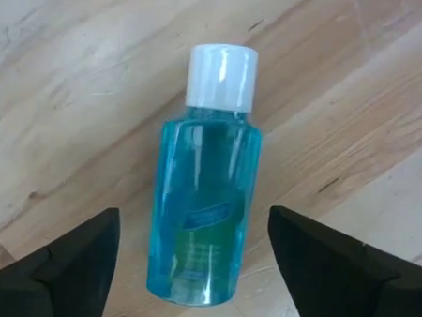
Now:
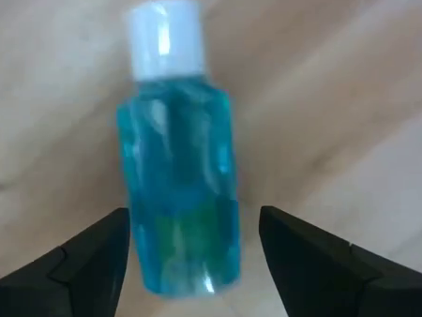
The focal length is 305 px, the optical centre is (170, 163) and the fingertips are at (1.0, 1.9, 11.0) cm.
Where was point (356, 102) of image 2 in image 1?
[363, 137]
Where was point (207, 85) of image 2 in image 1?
[247, 121]
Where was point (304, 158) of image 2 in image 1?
[314, 185]
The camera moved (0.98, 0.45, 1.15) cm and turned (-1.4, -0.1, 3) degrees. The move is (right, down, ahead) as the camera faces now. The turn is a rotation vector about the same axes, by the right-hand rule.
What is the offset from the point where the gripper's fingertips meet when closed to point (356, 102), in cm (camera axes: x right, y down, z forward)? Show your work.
In image 1: (363, 137)
Lens distortion: small
Corrected for the turn = (363, 137) rotated by (1.4, 0.1, -3) degrees = (362, 119)
Disparity in y = 119 - 102 = 17 px
Pixels from centre = 119 - 163 = -44 px
Depth = (focal length * move down - pixels from centre * move ahead) / disparity = (305 * 0.45 - (-44) * 1.15) / 17 = (137.25 - (-50.6)) / 17 = 187.85 / 17 = 11.0 cm
Right of the camera = (x - centre x) * depth / focal length = (356 - 170) * 11.0 / 305 = 6.7 cm
Down from the camera = (y - centre y) * depth / focal length = (102 - 163) * 11.0 / 305 = -2.2 cm
From the fingertips = (right, down, depth) - fingertips = (6.7, -2.2, 11.0) - (1.0, 1.9, 11.0) = (5.7, -4.1, 0.0) cm
Between the fingers? no
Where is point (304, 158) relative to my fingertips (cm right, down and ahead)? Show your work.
In image 1: (314, 185)
Lens distortion: small
Corrected for the turn = (314, 185) rotated by (1.4, 0.1, -3) degrees = (315, 170)
Disparity in y = 170 - 158 = 12 px
Pixels from centre = 170 - 163 = 7 px
Depth = (focal length * move down - pixels from centre * move ahead) / disparity = (305 * 0.45 - 7 * 1.15) / 12 = (137.25 - 8.05) / 12 = 129.2 / 12 = 10.8 cm
Right of the camera = (x - centre x) * depth / focal length = (304 - 170) * 10.8 / 305 = 4.7 cm
Down from the camera = (y - centre y) * depth / focal length = (158 - 163) * 10.8 / 305 = -0.2 cm
From the fingertips = (right, down, depth) - fingertips = (4.7, -0.2, 10.8) - (1.0, 1.9, 11.0) = (3.7, -2.1, -0.2) cm
Between the fingers? no
